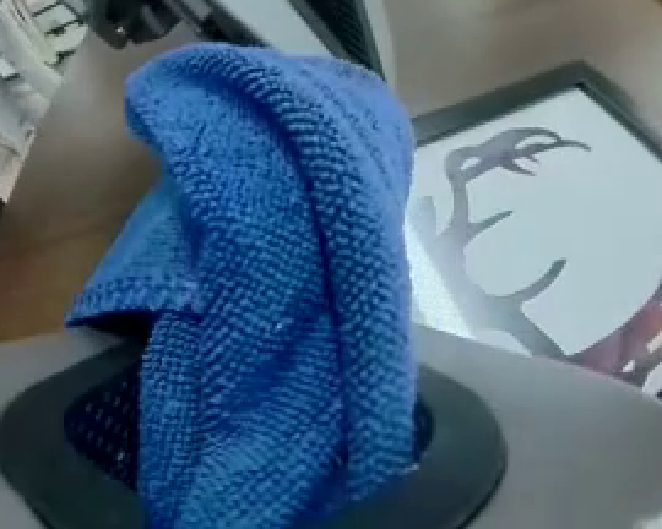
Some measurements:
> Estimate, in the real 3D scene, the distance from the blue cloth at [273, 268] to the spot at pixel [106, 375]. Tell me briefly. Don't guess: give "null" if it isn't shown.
About 0.040 m, straight-line.
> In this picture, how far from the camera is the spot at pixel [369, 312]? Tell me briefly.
0.075 m or so.
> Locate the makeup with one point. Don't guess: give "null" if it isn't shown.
null
